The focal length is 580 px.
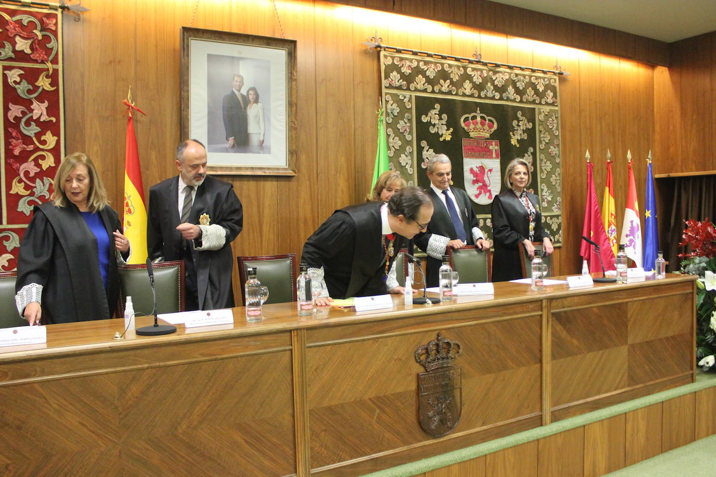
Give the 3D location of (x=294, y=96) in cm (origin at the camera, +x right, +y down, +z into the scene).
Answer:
(-47, -105, 428)

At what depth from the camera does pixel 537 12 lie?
561cm

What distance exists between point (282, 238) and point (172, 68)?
141cm

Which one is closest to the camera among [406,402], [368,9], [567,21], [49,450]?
[49,450]

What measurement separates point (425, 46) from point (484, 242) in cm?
211

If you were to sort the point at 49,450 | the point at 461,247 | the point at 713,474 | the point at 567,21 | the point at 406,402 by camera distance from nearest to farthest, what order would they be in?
the point at 49,450 < the point at 406,402 < the point at 713,474 < the point at 461,247 < the point at 567,21

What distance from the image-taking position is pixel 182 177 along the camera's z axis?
313 centimetres

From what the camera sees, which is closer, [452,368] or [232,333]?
[232,333]

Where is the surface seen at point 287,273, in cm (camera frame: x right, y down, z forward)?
(-40, 20, 329)

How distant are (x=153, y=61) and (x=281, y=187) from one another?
122cm

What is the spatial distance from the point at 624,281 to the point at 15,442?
2.81 meters

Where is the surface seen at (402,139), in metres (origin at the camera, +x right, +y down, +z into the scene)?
(0.36, -0.82, 4.80)

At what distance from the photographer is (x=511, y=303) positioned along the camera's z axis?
2.56 m

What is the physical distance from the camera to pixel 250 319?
2.11 meters

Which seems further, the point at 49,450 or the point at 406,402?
the point at 406,402

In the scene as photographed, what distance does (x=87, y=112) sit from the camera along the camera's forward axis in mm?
3709

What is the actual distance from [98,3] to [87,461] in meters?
3.11

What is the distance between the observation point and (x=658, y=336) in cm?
310

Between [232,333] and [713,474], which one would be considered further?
[713,474]

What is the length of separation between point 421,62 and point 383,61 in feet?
1.27

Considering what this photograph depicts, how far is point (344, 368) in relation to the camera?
83.2 inches

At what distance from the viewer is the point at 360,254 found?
8.71 feet

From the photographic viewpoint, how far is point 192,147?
3.04 meters
